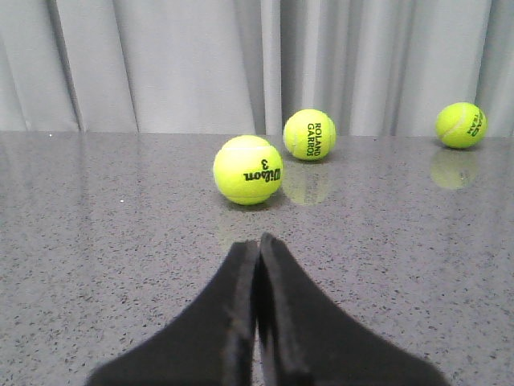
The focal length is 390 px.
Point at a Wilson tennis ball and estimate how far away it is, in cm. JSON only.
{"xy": [246, 168], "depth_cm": 35.6}
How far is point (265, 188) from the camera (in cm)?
36.7
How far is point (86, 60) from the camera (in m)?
0.613
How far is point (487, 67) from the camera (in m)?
0.612
